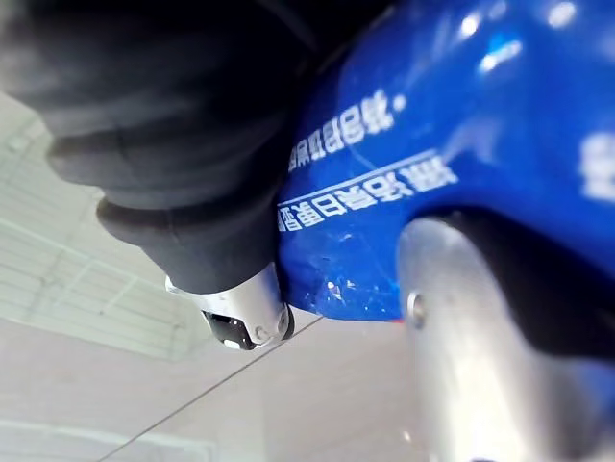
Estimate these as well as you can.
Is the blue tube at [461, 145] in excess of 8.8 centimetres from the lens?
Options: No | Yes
No
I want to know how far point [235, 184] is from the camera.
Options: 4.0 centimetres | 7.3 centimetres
7.3 centimetres
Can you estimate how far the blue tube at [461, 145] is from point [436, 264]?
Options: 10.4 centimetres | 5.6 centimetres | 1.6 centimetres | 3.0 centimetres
1.6 centimetres
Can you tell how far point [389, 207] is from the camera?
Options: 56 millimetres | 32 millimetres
56 millimetres
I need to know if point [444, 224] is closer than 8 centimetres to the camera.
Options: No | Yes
Yes
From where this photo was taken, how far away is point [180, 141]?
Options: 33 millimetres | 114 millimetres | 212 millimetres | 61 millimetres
61 millimetres
